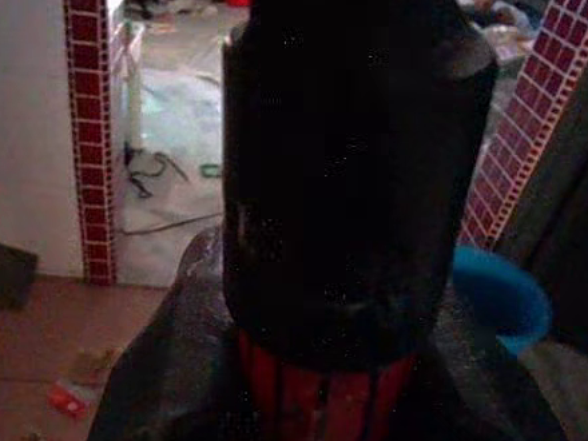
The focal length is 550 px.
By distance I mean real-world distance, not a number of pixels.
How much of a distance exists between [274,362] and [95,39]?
91.9 cm

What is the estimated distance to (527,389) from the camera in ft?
0.202

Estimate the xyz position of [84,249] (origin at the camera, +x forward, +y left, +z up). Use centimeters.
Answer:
(112.3, 43.6, -6.0)

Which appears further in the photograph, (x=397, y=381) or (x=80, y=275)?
(x=80, y=275)

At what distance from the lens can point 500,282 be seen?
110.5 centimetres

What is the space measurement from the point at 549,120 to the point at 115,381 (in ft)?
3.712

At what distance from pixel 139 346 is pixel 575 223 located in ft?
4.035

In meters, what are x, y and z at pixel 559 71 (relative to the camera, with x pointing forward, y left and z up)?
(1.039, -0.490, 0.276)

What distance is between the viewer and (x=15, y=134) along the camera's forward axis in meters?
0.963

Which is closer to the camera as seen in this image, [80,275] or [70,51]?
[70,51]

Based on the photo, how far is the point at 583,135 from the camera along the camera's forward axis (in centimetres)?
105.1

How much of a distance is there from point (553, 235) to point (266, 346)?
4.108ft

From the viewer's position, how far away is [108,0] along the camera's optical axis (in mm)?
853

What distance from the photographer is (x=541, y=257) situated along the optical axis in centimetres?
122.2

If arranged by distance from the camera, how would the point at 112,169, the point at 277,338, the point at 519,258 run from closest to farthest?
the point at 277,338 → the point at 112,169 → the point at 519,258

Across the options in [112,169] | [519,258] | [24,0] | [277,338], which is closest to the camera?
[277,338]

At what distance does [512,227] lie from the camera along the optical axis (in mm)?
1193

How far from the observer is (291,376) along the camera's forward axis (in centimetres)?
6.0

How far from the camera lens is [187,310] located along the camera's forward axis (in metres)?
0.066

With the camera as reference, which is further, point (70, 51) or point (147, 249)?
point (147, 249)

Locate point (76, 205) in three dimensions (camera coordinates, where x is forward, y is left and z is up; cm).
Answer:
(106.0, 42.8, 3.0)

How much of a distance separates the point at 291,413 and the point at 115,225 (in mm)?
1111

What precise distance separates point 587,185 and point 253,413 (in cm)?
118.7
